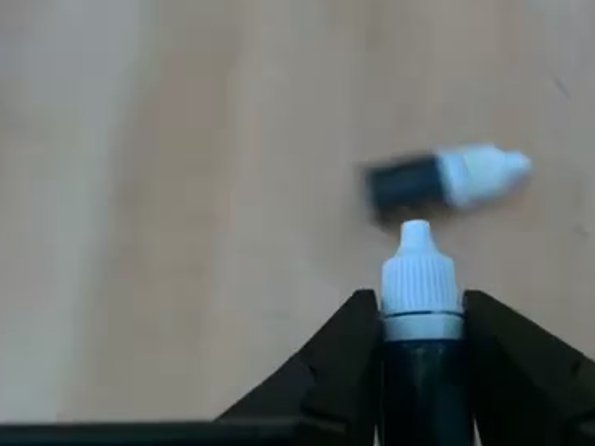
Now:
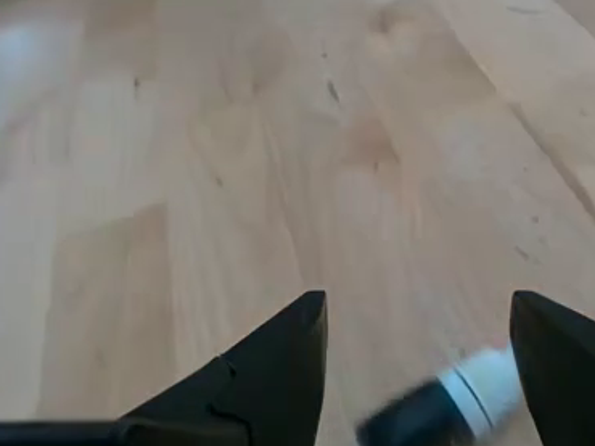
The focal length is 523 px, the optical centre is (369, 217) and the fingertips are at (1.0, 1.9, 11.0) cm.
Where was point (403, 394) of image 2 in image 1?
[409, 161]
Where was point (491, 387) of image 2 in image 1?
[481, 174]
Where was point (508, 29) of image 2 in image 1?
out of view
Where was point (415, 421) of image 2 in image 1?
[410, 182]
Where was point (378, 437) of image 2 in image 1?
[379, 183]
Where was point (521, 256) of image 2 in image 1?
[557, 87]
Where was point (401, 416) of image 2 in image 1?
[400, 176]
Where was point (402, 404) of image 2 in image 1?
[404, 169]
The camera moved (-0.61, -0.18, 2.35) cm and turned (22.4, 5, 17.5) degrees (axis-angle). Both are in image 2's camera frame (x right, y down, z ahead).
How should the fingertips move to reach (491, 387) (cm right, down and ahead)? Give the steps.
Same point in image 1: (481, 174)
Lens distortion: small
Without the rotation = (481, 174) rotated by (-22.4, -5, -17.5) degrees = (451, 354)
Disparity in x = 451 - 491 = -40 px
Pixels from centre = 451 - 369 = 82 px
Depth = (focal length · move right - pixels from centre · move ahead) / disparity = (523 · (-0.61) - 82 · 2.35) / (-40) = (-319.03 - 192.7) / (-40) = -511.73 / (-40) = 12.8 cm
Right of the camera = (x - centre x) · depth / focal length = (491 - 369) · 12.8 / 523 = 3.0 cm
Down from the camera = (y - centre y) · depth / focal length = (387 - 217) · 12.8 / 523 = 4.2 cm
Offset = (right, down, depth) - fingertips = (3.0, 4.2, 12.8) - (1.0, 1.9, 11.0) = (2.0, 2.3, 1.8) cm
Between the fingers? no
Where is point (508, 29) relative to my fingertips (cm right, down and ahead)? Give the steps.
Same point in image 1: out of view, so can't triangulate
Depth by eye ≈ 23.1 cm
Right of the camera = (x - centre x) · depth / focal length = (508 - 369) · 23.1 / 523 = 6.1 cm
Down from the camera = (y - centre y) · depth / focal length = (29 - 217) · 23.1 / 523 = -8.3 cm
Offset = (right, down, depth) - fingertips = (6.1, -8.3, 23.1) - (1.0, 1.9, 11.0) = (5.1, -10.2, 12.1) cm
Between the fingers? no
